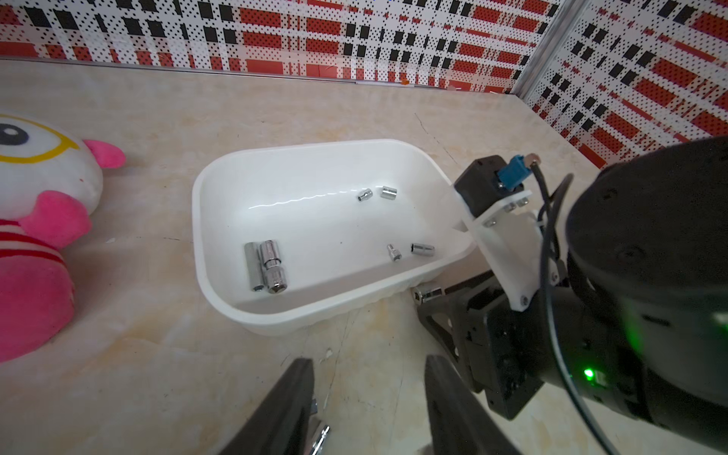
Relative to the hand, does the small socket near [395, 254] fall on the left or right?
Right.
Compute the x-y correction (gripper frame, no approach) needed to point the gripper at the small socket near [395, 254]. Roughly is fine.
31mm right, 69mm down.
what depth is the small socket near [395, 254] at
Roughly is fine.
About 284mm.
